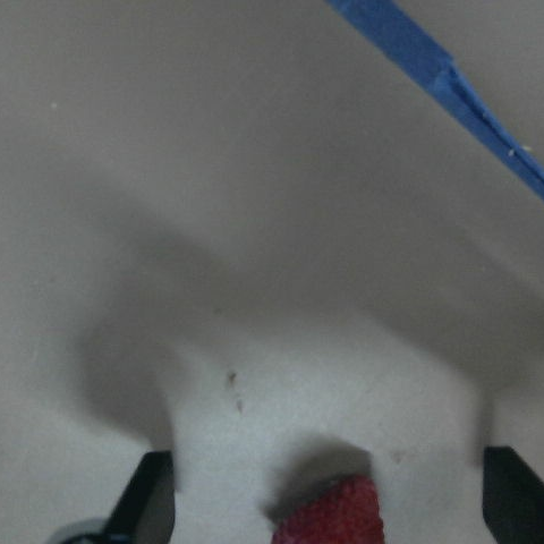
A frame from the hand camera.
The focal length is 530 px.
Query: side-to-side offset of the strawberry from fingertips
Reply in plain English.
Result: The arm's lateral step to align the jaws with the strawberry is 0.1in right.
